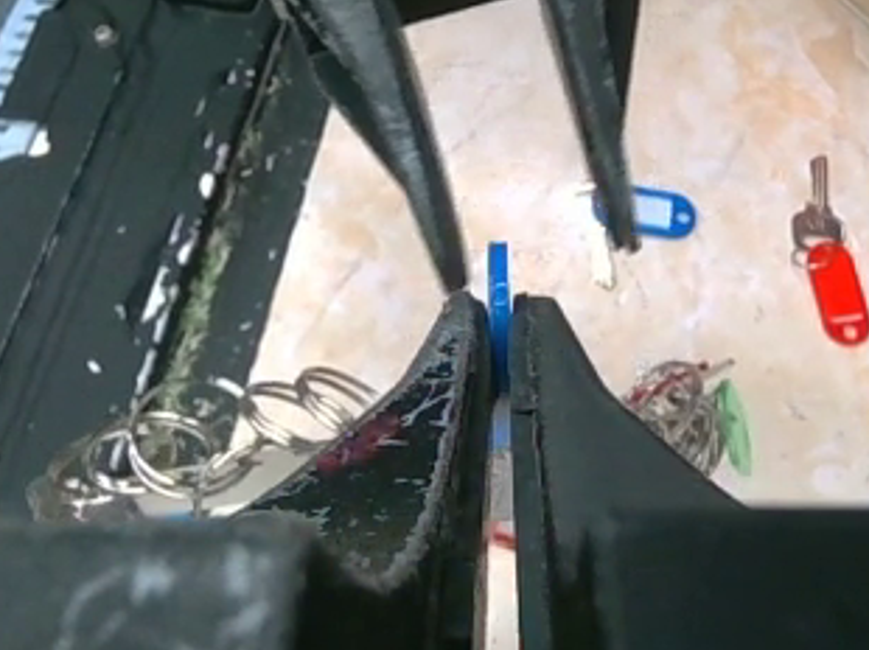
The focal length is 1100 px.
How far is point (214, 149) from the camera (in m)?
0.52
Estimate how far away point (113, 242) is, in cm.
48.7
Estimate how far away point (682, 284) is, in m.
0.49
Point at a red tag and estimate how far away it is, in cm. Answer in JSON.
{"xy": [836, 287], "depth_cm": 49.1}
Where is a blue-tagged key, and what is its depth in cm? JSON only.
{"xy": [662, 211], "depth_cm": 50.7}
